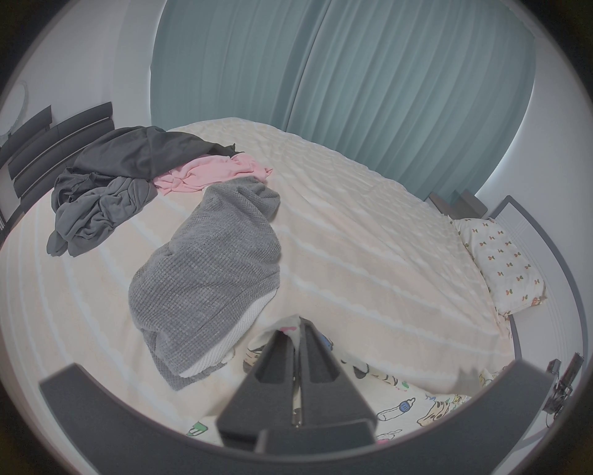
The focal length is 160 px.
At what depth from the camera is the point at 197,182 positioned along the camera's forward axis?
302 millimetres

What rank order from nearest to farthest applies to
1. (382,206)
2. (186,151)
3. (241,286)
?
(241,286) → (186,151) → (382,206)

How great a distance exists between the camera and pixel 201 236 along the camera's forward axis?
0.15 m

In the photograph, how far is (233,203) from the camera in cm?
21.6

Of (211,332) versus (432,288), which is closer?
(211,332)

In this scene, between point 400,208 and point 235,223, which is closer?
point 235,223

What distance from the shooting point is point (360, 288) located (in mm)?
259

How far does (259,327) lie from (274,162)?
48.6 cm

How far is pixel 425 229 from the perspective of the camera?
21.23 inches

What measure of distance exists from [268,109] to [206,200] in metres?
1.19

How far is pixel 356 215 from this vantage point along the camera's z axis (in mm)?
418

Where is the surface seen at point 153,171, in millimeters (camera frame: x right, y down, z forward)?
(-294, -136, 250)

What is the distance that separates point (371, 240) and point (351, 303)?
17.7 centimetres

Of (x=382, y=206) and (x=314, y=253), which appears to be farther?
(x=382, y=206)

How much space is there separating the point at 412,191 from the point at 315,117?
974mm

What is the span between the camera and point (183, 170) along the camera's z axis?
11.35 inches

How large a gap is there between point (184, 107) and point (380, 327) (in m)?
1.97

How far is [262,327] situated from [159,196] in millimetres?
326

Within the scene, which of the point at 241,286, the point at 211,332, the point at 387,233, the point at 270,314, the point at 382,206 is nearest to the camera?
the point at 211,332

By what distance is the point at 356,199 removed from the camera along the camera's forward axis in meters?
0.49

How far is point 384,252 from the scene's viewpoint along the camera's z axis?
1.095 feet

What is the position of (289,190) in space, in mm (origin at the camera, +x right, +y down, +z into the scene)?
(-15, -116, 392)

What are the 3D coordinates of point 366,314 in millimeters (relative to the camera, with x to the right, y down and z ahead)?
(112, 122, 226)
